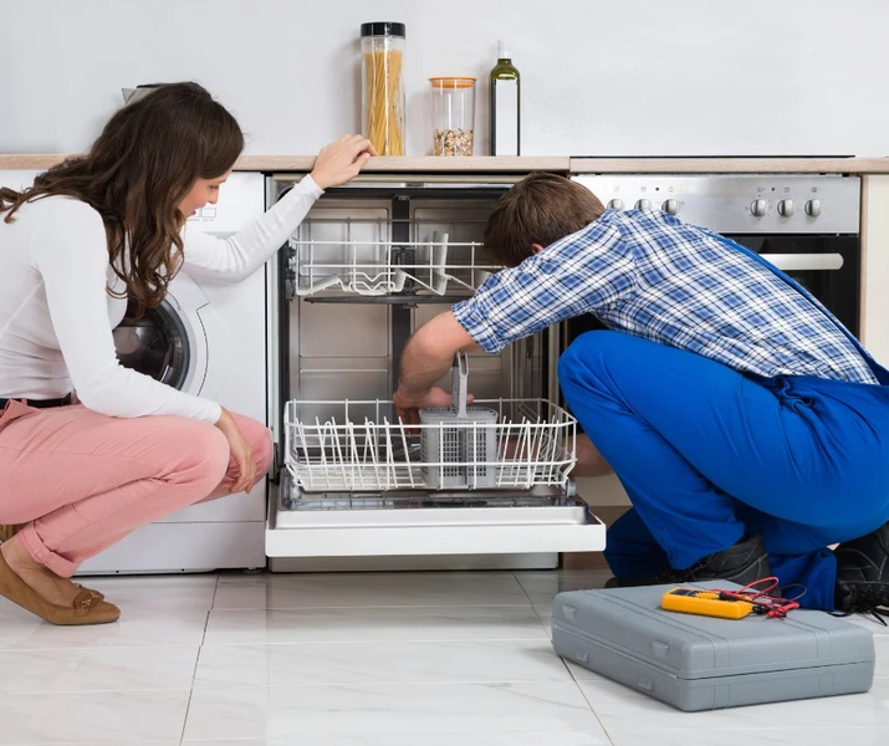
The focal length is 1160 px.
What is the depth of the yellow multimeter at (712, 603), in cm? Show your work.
Edges: (661, 598), (753, 610)
Real size ≈ 16.2 cm
Apparent size = √((753 − 661)² + (610 − 598)²) = 93 px
Distance = focal length × real size ÷ apparent size = 1160 × 16.2 ÷ 93 = 202.1 cm
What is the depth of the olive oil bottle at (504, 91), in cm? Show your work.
Edges: (503, 41), (503, 156)
Real size ≈ 32.6 cm
Apparent size = 156 − 41 = 115 px
Distance = focal length × real size ÷ apparent size = 1160 × 32.6 ÷ 115 = 328.8 cm
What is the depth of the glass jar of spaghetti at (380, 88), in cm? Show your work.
Edges: (382, 21), (382, 156)
Real size ≈ 37.6 cm
Apparent size = 156 − 21 = 135 px
Distance = focal length × real size ÷ apparent size = 1160 × 37.6 ÷ 135 = 323.1 cm
